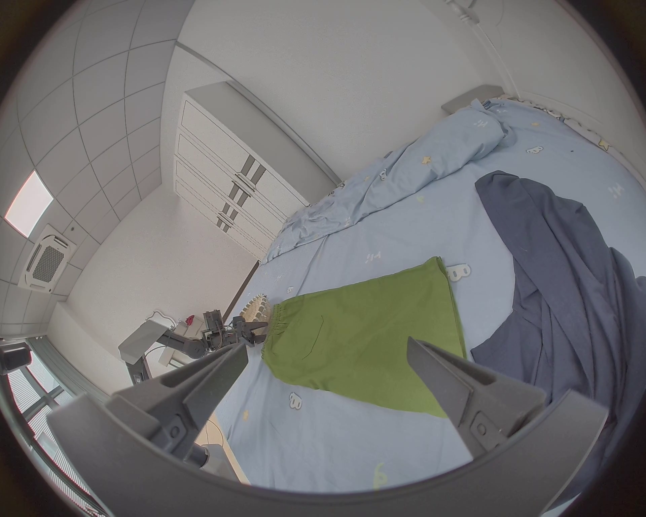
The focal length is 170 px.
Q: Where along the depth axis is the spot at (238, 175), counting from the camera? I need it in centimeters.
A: About 143.9 cm from the camera.
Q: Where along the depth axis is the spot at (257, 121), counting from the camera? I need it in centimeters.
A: About 127.0 cm from the camera.
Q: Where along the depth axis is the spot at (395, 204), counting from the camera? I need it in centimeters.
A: About 55.3 cm from the camera.
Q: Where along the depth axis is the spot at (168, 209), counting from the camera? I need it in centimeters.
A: About 282.0 cm from the camera.
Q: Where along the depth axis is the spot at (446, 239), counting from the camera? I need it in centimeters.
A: About 32.0 cm from the camera.
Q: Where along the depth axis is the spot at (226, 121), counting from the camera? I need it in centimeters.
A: About 106.5 cm from the camera.
